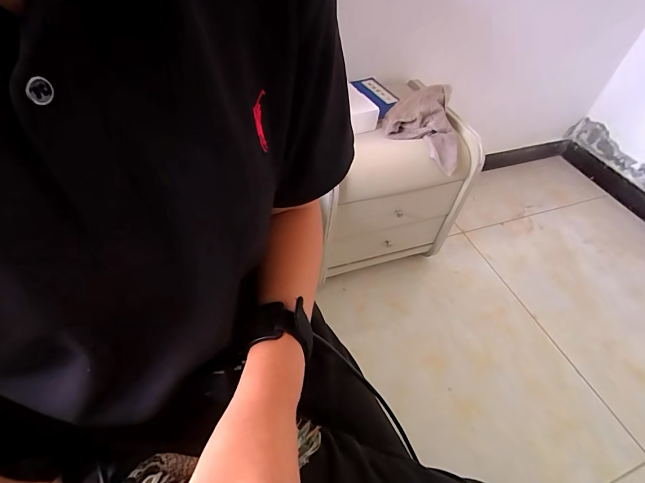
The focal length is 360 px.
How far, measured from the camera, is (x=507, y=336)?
106.0cm

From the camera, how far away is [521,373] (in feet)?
3.265

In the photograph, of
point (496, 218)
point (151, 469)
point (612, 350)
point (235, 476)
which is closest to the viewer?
point (235, 476)

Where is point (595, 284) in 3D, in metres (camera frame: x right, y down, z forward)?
(0.938, 0.148, 1.233)

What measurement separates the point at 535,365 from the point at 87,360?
3.718 ft

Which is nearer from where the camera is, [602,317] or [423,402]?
[423,402]

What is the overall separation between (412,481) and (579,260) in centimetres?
135.5

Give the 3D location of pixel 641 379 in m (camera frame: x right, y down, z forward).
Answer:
(0.934, 0.406, 1.050)

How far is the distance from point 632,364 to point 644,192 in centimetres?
82.6

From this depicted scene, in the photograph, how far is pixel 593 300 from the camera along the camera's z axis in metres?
1.176

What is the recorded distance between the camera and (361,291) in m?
1.166

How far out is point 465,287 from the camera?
115.8 cm

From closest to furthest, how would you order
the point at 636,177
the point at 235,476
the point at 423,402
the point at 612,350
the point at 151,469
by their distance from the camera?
the point at 235,476 < the point at 151,469 < the point at 423,402 < the point at 612,350 < the point at 636,177

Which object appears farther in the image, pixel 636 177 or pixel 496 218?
pixel 636 177

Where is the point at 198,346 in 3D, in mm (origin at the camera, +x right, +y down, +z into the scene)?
(-82, 70, 239)

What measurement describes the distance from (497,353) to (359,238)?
513mm

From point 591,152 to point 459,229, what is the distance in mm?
948

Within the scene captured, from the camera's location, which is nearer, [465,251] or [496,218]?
[465,251]

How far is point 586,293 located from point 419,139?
0.811 meters

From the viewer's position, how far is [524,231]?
1.393 meters

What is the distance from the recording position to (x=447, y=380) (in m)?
0.982

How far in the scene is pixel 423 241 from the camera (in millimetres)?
1106

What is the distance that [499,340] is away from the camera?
1.046 metres
